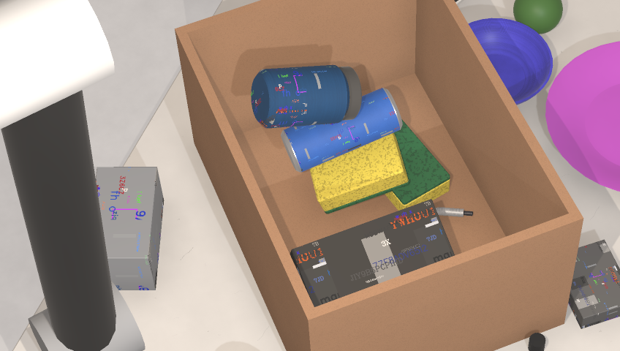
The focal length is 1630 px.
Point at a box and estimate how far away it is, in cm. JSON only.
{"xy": [131, 224], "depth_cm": 184.3}
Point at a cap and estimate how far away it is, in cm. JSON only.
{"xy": [537, 342], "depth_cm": 179.8}
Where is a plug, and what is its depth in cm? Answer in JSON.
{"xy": [452, 212], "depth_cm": 190.6}
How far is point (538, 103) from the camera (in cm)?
200.4
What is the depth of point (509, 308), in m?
1.75
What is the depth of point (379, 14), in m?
1.91
